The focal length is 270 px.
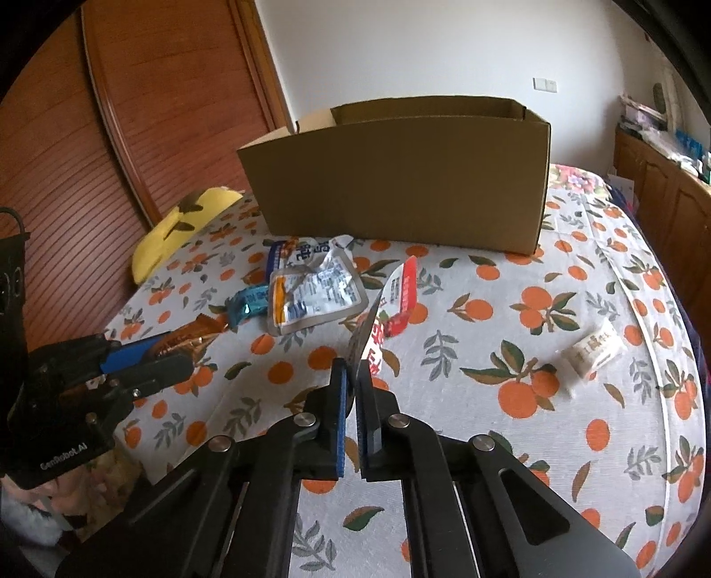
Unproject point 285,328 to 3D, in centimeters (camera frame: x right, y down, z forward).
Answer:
(-4.9, 2.7, 20.9)

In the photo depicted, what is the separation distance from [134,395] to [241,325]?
0.13 m

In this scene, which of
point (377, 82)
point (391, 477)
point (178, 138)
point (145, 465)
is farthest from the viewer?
point (377, 82)

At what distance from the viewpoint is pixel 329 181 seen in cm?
23.8

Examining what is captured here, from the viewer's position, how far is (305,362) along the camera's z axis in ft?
0.60

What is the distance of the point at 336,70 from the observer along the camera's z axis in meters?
1.49

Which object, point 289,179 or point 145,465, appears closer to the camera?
point 145,465

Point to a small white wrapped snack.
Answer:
(593, 351)

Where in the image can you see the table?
(511,445)

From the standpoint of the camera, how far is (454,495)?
0.05 meters

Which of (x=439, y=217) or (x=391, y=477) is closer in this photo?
(x=391, y=477)

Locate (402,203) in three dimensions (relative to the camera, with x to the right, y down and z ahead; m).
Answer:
(0.047, -0.079, 0.226)

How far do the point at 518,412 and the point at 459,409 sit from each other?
3.6 centimetres

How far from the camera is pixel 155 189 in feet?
2.04

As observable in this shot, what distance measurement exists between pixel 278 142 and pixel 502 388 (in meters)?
0.27

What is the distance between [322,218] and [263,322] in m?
0.12

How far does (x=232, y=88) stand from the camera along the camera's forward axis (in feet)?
2.55

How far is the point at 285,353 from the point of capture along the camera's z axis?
0.630ft

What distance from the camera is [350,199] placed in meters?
0.24
